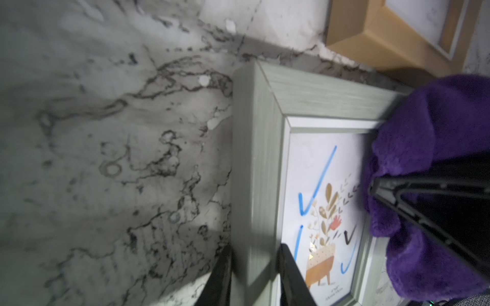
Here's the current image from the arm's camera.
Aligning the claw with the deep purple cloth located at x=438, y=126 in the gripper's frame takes 0.097 m right and 0.060 m up.
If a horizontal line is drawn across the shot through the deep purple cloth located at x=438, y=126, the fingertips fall below it.
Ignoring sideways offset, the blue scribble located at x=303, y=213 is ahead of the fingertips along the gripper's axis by 0.011 m.
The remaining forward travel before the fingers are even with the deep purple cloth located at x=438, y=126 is 0.022 m.
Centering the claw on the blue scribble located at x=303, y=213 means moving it 0.031 m right and 0.016 m up.
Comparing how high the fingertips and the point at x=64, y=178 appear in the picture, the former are lower.
